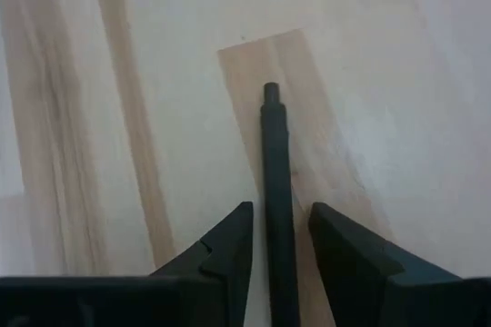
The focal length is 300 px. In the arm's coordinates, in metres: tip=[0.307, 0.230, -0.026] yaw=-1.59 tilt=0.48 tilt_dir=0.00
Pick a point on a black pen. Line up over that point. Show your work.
Black pen: at (277, 183)
Going straight down, the gripper lands at: (283, 215)
Gap right in the picture ≈ -0.003 m
Gap up in the picture ≈ 0.011 m
Picture right, in the arm's axes = (cos(yaw), sin(yaw)) = (cos(-1.59), sin(-1.59)) = (-0.019, -1.000)
Picture up, in the arm's axes = (-sin(yaw), cos(yaw)) = (1.000, -0.019)
Move = gap right × picture right + gap up × picture up = -0.003 × (-0.019, -1.000) + 0.011 × (1.000, -0.019) = (0.011, 0.003) m
Goal = tip + move = (0.307, 0.230) + (0.011, 0.003) = (0.318, 0.233) m
Length of the move = √(0.011² + 0.003²) = 0.011 m
Lined up before the move (within 0.02 m)? 0.011 < 0.02, so yes
